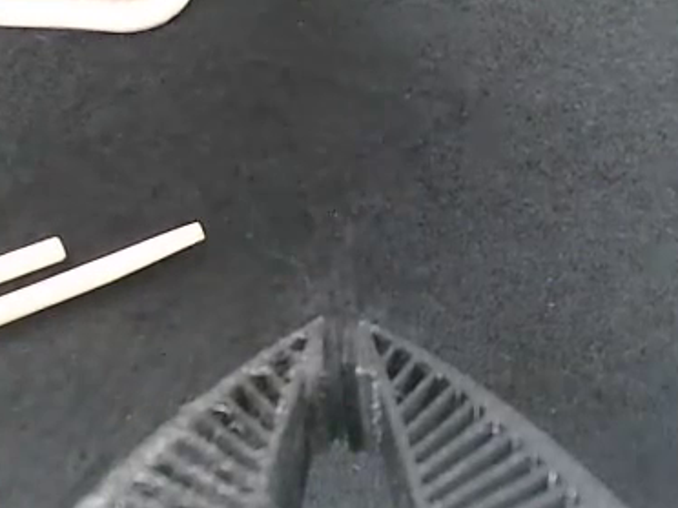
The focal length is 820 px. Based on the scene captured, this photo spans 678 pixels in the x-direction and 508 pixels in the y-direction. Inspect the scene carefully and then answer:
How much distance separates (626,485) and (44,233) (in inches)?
5.58

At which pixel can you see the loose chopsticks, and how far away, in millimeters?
(17, 303), 192 millimeters

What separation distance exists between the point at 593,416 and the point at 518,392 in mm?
17

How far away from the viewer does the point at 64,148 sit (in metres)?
0.211

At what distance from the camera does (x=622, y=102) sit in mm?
209

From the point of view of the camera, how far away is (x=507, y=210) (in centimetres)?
19.6

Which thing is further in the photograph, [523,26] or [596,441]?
[523,26]

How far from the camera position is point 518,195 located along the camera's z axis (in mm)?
198

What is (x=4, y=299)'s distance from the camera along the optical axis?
0.632 feet

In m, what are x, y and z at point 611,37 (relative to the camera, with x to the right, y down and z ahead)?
(0.075, -0.060, 0.219)

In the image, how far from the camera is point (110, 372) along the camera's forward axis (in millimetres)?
185

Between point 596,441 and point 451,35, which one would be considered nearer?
point 596,441

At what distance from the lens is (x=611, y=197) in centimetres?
19.6

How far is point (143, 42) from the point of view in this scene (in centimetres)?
22.5

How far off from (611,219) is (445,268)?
0.043 meters

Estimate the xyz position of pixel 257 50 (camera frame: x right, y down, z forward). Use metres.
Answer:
(-0.021, -0.054, 0.223)

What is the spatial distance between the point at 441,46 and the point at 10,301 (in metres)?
0.123
